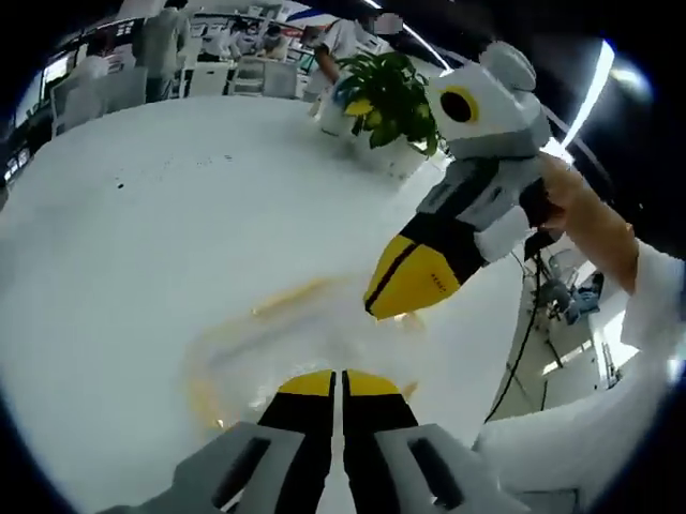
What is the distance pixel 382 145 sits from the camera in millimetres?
462

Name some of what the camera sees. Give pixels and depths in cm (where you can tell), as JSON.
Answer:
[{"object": "potted plant", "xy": [391, 95], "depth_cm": 38.9}, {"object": "clear container", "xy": [289, 343]}, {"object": "white table", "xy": [139, 236]}]

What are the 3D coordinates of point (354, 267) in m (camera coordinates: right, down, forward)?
(0.019, 0.003, 0.305)

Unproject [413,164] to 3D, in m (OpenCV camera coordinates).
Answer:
(0.183, -0.251, 0.508)

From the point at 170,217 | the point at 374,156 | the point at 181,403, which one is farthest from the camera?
the point at 374,156

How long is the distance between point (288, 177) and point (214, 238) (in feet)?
0.650

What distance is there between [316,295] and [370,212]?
219 mm

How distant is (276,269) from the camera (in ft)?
0.837

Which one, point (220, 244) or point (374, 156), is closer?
point (220, 244)

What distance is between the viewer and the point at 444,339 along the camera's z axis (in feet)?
0.927

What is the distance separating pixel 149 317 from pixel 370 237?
0.324 m

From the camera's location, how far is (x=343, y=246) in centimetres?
32.3

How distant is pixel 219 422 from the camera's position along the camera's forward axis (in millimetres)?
134

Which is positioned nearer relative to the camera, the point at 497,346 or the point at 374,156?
the point at 497,346

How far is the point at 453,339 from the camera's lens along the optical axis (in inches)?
11.42

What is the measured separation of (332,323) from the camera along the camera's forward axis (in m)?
0.240

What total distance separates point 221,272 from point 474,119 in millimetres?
259

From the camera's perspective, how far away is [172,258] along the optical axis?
0.205 m
